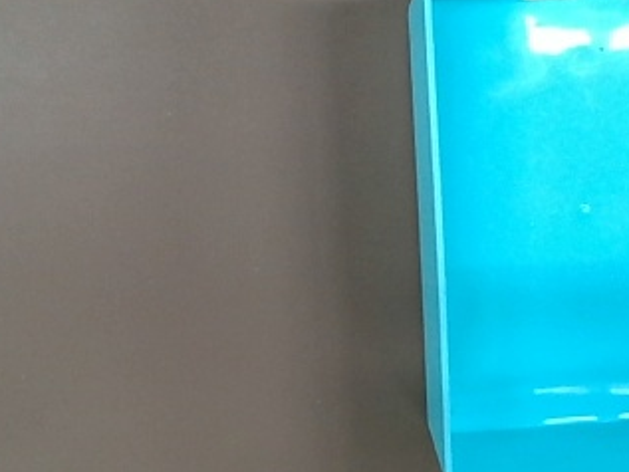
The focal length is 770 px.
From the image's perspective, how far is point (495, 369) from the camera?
1.770ft

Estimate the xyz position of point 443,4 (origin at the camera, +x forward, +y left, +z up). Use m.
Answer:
(0.507, -0.084, 0.151)

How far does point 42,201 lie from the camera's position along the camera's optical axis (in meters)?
0.507

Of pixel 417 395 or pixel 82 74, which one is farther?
pixel 417 395

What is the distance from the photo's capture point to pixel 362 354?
0.533 meters

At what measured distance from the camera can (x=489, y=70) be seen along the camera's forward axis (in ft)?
1.684

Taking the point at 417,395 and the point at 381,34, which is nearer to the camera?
the point at 381,34

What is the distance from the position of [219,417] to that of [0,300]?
0.171 metres

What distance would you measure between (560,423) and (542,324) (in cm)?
7.2

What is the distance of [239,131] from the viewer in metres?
0.508

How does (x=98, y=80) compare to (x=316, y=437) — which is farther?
(x=316, y=437)

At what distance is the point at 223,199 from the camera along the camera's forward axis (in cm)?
51.4

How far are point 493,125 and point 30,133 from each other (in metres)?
0.308

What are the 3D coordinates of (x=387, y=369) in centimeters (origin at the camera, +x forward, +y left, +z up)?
(53.5, -5.0, -9.2)

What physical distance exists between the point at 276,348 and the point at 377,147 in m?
0.153

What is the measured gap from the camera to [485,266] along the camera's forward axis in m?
0.530

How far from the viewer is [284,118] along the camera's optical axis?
50.9cm

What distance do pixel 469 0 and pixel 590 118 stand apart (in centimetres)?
11.2

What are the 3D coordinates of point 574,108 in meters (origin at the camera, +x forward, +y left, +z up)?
(0.519, -0.171, 0.085)

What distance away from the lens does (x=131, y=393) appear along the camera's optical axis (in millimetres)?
527

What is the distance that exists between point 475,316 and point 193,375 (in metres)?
0.198
